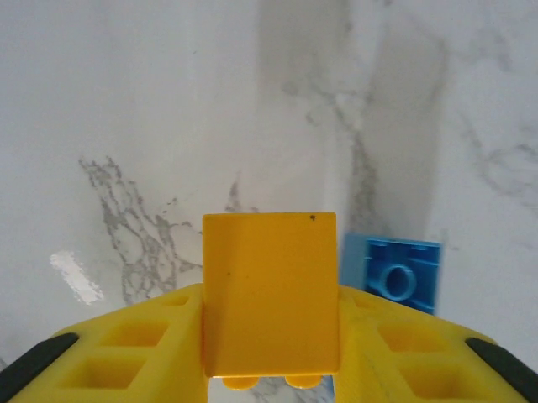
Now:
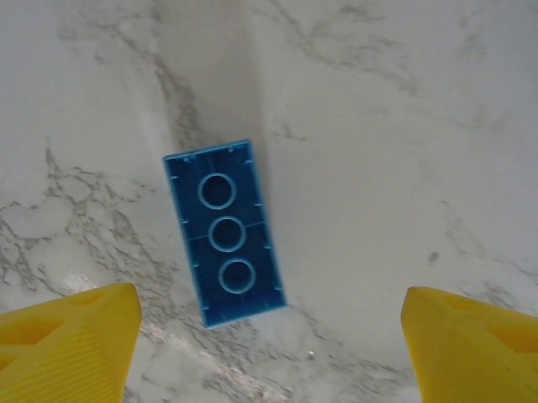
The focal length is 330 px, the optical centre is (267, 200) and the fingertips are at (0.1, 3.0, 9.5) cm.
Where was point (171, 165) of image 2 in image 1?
[369, 246]
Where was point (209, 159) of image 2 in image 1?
[399, 250]
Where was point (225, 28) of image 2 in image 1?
[421, 130]
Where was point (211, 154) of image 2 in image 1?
[401, 246]
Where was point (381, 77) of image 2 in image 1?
[537, 216]
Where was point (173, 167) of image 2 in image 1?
[369, 248]
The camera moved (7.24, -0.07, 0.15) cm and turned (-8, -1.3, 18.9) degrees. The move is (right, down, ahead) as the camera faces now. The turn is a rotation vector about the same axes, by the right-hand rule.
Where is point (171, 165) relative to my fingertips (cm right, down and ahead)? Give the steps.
Same point in image 1: (369, 246)
Lens distortion: small
With the camera's turn undone = (369, 246) rotated by (8, 1.3, -18.9) degrees = (379, 164)
Disparity in x = 379 − 171 = 208 px
Pixels from centre = 379 − 267 = 112 px
Depth = (focal length × move right − pixels from centre × move ahead) ÷ disparity = (330 × 7.24 − 112 × 0.15) ÷ 208 = (2389.2 − 16.8) ÷ 208 = 2372.4 ÷ 208 = 11.4 cm
Right of the camera = (x − centre x) × depth ÷ focal length = (171 − 267) × 11.4 ÷ 330 = -3.3 cm
Down from the camera = (y − centre y) × depth ÷ focal length = (165 − 200) × 11.4 ÷ 330 = -1.2 cm
Offset = (right, down, depth) − fingertips = (-3.3, -1.2, 11.4) − (0.1, 3.0, 9.5) = (-3.4, -4.2, 1.9) cm
Between the fingers? no
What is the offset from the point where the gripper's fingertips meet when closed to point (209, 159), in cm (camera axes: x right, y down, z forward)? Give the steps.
Same point in image 1: (399, 250)
Lens distortion: small
With the camera's turn undone = (399, 250) rotated by (8, 1.3, -18.9) degrees = (409, 158)
Disparity in x = 409 − 209 = 200 px
Pixels from centre = 409 − 267 = 142 px
Depth = (focal length × move right − pixels from centre × move ahead) ÷ disparity = (330 × 7.24 − 142 × 0.15) ÷ 200 = (2389.2 − 21.3) ÷ 200 = 2367.9 ÷ 200 = 11.8 cm
Right of the camera = (x − centre x) × depth ÷ focal length = (209 − 267) × 11.8 ÷ 330 = -2.1 cm
Down from the camera = (y − centre y) × depth ÷ focal length = (159 − 200) × 11.8 ÷ 330 = -1.5 cm
Offset = (right, down, depth) − fingertips = (-2.1, -1.5, 11.8) − (0.1, 3.0, 9.5) = (-2.2, -4.5, 2.3) cm
Between the fingers? no
